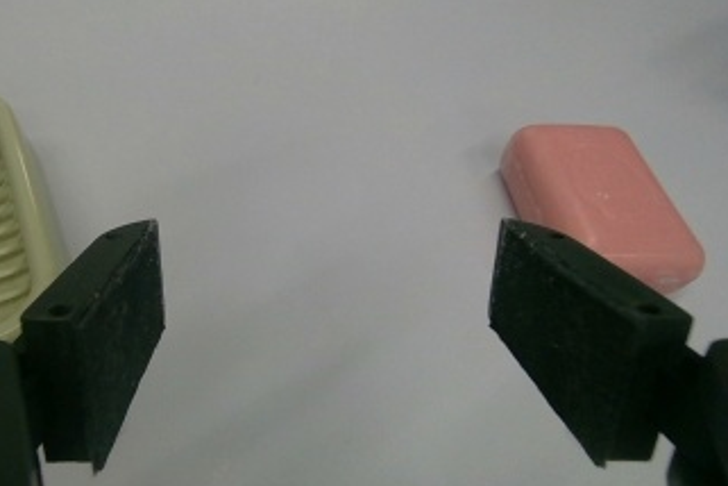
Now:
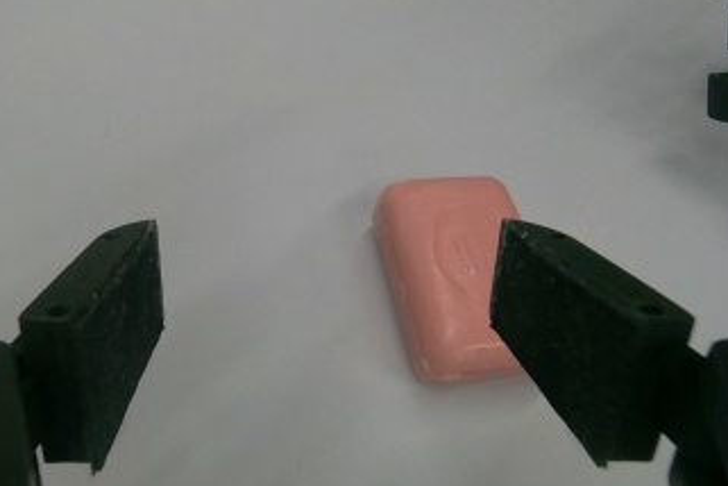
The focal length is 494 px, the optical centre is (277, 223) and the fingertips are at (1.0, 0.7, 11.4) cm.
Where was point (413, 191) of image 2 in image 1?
[546, 133]
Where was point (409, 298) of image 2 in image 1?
[546, 217]
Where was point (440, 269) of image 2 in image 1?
[576, 193]
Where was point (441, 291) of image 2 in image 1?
[579, 209]
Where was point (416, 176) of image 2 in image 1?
[546, 121]
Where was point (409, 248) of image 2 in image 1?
[545, 176]
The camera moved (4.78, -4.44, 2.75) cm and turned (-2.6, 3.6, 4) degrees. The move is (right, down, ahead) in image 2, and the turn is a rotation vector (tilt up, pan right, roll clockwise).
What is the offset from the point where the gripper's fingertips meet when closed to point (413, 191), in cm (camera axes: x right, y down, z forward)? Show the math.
In image 1: (546, 133)
Lens distortion: small
With the camera's turn undone = (546, 133) rotated by (2.6, -3.6, -4) degrees = (502, 96)
Shift in y = 96 - 191 = -95 px
Pixels from centre = 96 - 223 = -127 px
Depth = (focal length · move down - pixels from centre · move ahead) / shift = (494 · (-4.44) - (-127) · 2.75) / (-95) = (-2193.36 - (-349.25)) / (-95) = -1844.11 / (-95) = 19.4 cm
Right of the camera = (x - centre x) · depth / focal length = (413 - 277) · 19.4 / 494 = 5.3 cm
Down from the camera = (y - centre y) · depth / focal length = (191 - 223) · 19.4 / 494 = -1.3 cm
Offset = (right, down, depth) - fingertips = (5.3, -1.3, 19.4) - (1.0, 0.7, 11.4) = (4.3, -2.0, 8.0) cm
Is that point where the fingertips would close? no
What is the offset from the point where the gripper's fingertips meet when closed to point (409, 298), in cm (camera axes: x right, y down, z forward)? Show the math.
In image 1: (546, 217)
Lens distortion: small
With the camera's turn undone = (546, 217) rotated by (2.6, -3.6, -4) degrees = (506, 178)
Shift in y = 178 - 298 = -120 px
Pixels from centre = 178 - 223 = -45 px
Depth = (focal length · move down - pixels from centre · move ahead) / shift = (494 · (-4.44) - (-45) · 2.75) / (-120) = (-2193.36 - (-123.75)) / (-120) = -2069.61 / (-120) = 17.2 cm
Right of the camera = (x - centre x) · depth / focal length = (409 - 277) · 17.2 / 494 = 4.6 cm
Down from the camera = (y - centre y) · depth / focal length = (298 - 223) · 17.2 / 494 = 2.6 cm
Offset = (right, down, depth) - fingertips = (4.6, 2.6, 17.2) - (1.0, 0.7, 11.4) = (3.6, 1.9, 5.8) cm
Is that point where the fingertips would close? no
